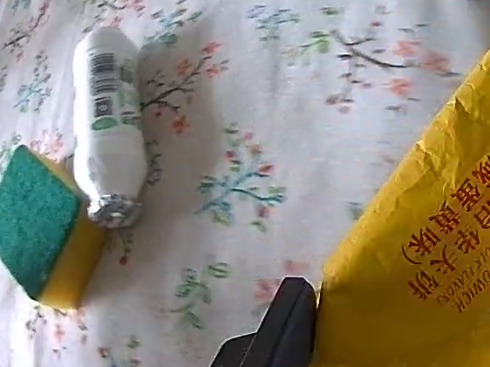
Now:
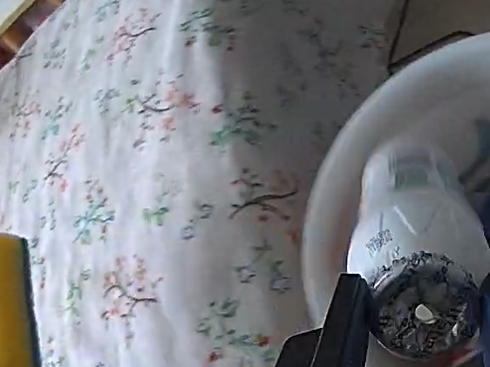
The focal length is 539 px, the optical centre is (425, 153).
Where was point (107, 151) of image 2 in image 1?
[274, 96]
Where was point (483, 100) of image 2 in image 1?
out of view
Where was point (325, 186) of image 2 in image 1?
out of view
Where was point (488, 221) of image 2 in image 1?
out of view
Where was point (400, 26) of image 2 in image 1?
out of view
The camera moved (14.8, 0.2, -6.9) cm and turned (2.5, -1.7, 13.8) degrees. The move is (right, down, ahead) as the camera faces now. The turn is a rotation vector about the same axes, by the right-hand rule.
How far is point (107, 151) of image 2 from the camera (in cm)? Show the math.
In image 1: (274, 96)
Lens distortion: too large to triangulate
Depth by eye ≈ 32.1 cm
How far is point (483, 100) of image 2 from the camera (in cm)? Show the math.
In image 1: out of view, so can't triangulate
Depth by eye ≈ 29.0 cm
